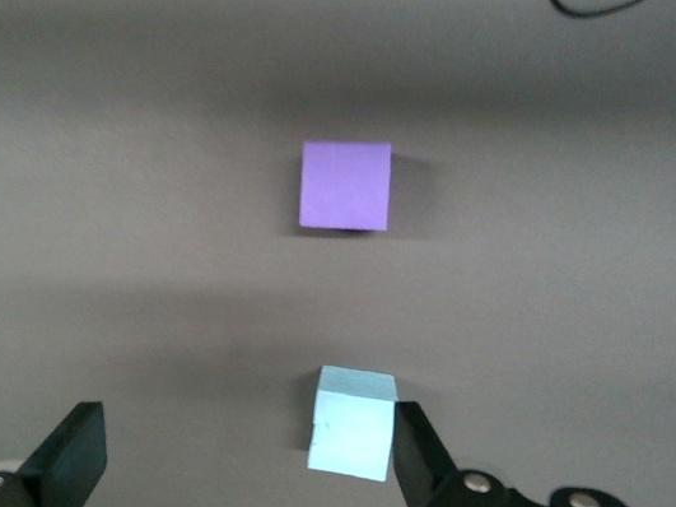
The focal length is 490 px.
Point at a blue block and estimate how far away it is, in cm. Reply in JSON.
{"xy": [354, 441], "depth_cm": 35.8}
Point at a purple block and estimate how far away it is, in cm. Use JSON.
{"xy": [345, 186], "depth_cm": 34.1}
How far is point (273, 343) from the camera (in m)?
0.423
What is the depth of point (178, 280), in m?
0.430
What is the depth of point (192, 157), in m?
0.419
